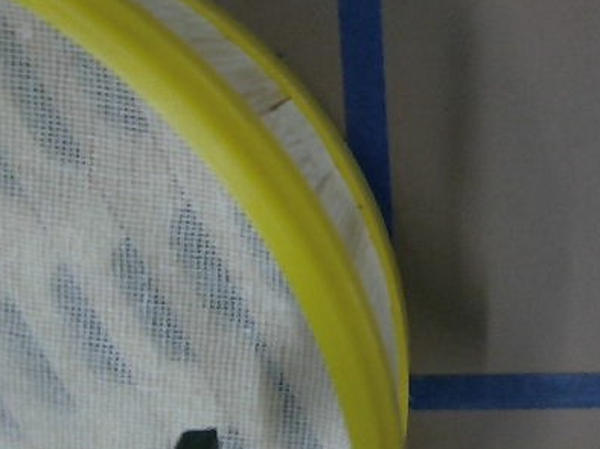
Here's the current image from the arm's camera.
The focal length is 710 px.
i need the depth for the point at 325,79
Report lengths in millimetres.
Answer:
Roughly 165 millimetres
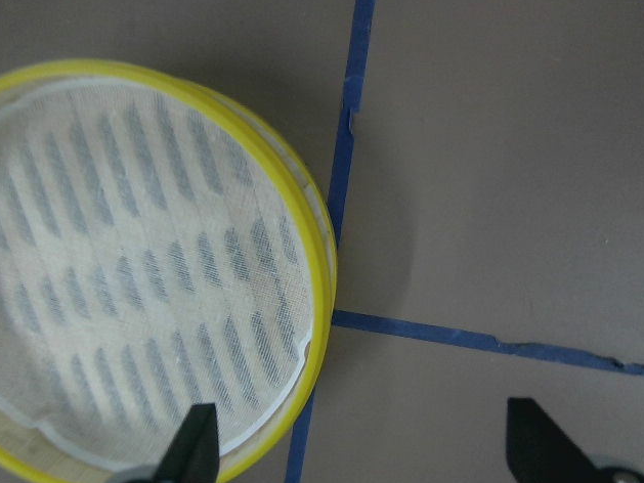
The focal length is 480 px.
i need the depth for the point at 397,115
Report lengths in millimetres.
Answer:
Roughly 255 millimetres
